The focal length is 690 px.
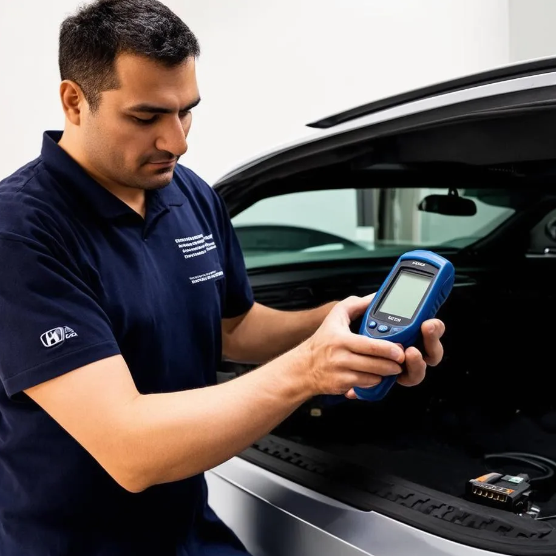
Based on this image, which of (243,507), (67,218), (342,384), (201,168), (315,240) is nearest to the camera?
(342,384)

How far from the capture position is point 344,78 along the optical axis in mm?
3296

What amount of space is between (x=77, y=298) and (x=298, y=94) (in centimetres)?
255

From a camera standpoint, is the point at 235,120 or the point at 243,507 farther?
the point at 235,120

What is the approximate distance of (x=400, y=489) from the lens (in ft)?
3.28

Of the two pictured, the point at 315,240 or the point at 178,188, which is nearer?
the point at 178,188

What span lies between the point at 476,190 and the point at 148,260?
1.02 meters

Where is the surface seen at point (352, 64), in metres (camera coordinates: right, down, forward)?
(0.35, -1.01, 3.29)

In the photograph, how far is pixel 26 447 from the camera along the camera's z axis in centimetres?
98

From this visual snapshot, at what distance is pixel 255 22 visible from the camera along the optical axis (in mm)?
3095

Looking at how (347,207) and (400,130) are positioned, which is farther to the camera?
(347,207)

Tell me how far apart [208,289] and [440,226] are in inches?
54.5

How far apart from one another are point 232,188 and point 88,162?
1.38ft

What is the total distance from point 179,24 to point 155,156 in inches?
7.3

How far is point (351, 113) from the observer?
1141 millimetres

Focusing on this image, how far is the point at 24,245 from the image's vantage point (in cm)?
86

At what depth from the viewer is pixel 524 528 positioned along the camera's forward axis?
852 millimetres

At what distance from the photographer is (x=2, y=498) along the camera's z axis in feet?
3.36

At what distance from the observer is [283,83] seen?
10.5ft

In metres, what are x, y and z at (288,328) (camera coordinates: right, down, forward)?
(0.02, 0.09, 1.27)

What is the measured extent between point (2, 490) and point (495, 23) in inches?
123

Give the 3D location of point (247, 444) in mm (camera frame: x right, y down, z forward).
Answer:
(-37, 204, 847)

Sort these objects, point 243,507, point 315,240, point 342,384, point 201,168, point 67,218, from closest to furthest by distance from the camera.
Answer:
point 342,384, point 67,218, point 243,507, point 315,240, point 201,168
